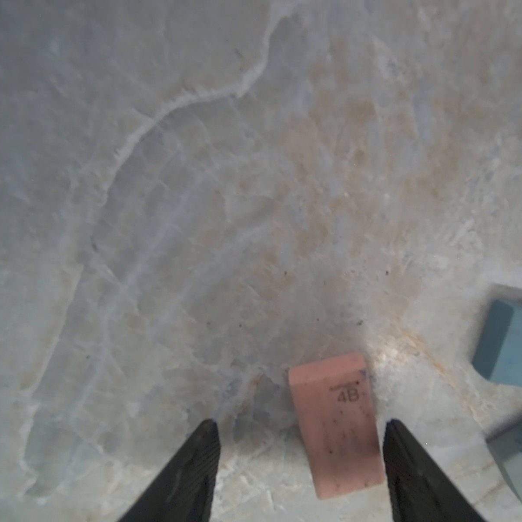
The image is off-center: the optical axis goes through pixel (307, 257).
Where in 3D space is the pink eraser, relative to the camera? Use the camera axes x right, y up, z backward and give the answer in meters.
(0.008, -0.035, -0.091)
